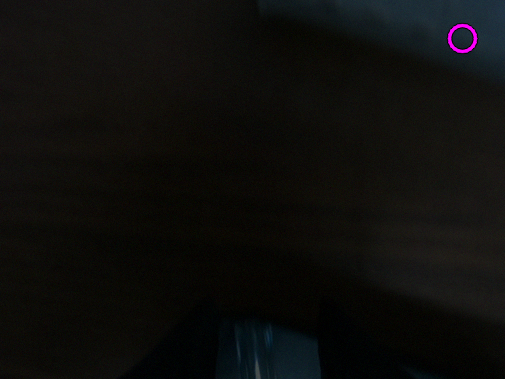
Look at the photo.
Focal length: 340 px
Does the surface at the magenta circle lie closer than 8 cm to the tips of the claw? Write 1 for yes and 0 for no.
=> 0
